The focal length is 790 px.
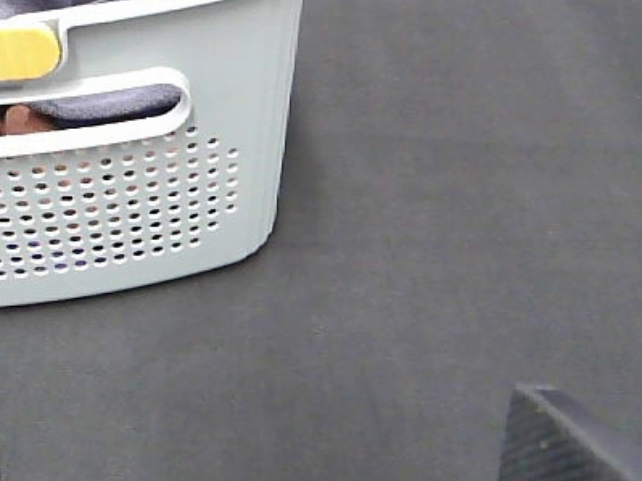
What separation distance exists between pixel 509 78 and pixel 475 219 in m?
0.153

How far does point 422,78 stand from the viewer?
0.600 meters

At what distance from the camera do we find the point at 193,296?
44.6 centimetres

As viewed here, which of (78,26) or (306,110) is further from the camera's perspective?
(306,110)

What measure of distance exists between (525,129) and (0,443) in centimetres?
39.6

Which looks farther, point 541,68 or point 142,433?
point 541,68

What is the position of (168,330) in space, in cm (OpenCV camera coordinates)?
(-8.4, 5.0, 43.0)

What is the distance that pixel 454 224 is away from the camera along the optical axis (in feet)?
1.652

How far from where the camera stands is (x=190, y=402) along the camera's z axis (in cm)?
40.2

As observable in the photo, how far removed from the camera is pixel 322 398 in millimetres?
413

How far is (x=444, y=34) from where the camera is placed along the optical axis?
2.100ft

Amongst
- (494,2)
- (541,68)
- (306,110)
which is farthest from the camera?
(494,2)

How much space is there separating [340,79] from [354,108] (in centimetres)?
3.3

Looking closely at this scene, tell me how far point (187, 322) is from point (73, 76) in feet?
0.556

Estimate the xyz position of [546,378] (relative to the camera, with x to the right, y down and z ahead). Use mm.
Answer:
(118, 73, 435)

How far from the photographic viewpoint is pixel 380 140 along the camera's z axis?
0.550 meters

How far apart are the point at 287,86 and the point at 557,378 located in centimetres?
21.1

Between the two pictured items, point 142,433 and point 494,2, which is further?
point 494,2

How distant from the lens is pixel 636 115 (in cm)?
59.0

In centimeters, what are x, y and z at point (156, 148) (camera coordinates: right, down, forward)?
(-7.5, -4.2, 35.9)

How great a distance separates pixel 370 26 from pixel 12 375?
1.286ft

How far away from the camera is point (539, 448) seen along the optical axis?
111 millimetres

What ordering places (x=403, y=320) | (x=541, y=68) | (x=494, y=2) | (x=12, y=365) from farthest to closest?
(x=494, y=2) > (x=541, y=68) > (x=403, y=320) > (x=12, y=365)
